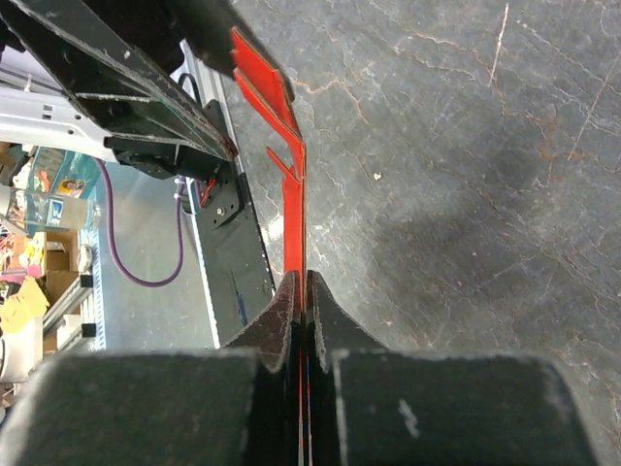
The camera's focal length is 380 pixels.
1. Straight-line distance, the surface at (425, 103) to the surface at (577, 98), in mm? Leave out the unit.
118
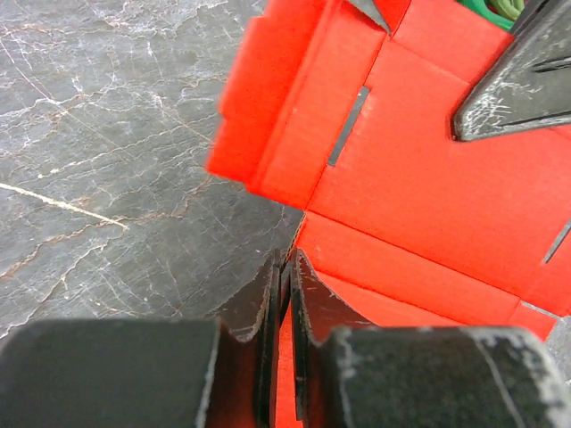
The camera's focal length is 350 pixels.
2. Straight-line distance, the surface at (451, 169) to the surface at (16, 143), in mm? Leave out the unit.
223
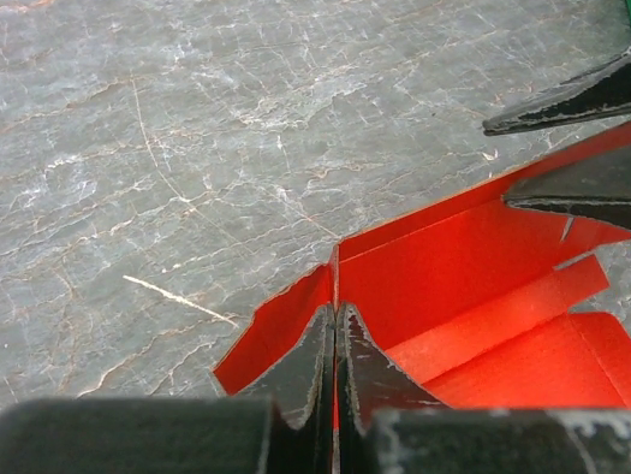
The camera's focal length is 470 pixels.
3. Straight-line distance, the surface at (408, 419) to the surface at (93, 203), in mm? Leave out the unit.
289
